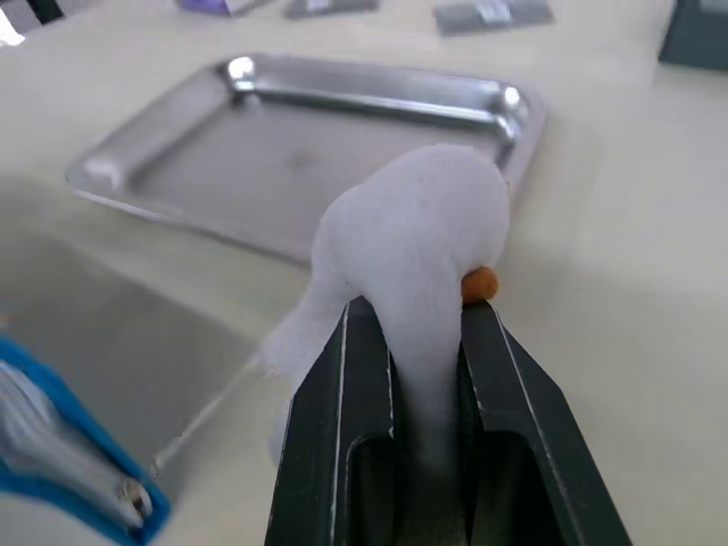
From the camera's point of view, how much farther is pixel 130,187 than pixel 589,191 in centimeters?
6.0 cm.

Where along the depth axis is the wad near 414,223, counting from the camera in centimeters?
7.5 cm.

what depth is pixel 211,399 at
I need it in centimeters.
21.8 cm.

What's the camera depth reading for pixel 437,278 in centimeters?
7.1 cm.

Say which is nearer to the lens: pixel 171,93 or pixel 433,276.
Pixel 433,276.

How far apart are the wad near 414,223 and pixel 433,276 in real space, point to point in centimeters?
1.0 cm.

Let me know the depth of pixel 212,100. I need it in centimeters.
38.9 cm.

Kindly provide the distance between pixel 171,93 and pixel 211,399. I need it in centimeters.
26.9 cm.

